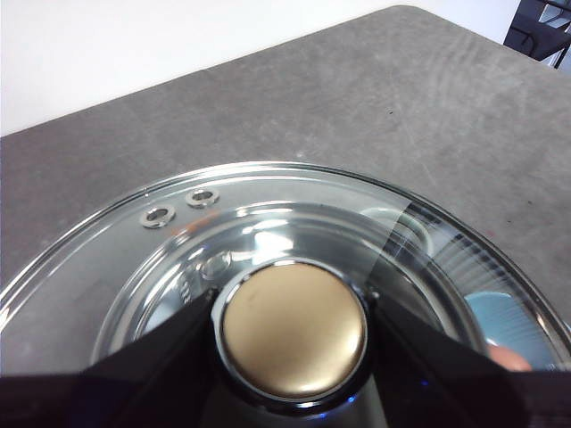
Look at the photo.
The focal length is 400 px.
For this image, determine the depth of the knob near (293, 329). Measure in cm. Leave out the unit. 10.0
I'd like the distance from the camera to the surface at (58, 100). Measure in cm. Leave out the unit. 60.3
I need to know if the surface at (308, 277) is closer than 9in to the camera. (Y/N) Y
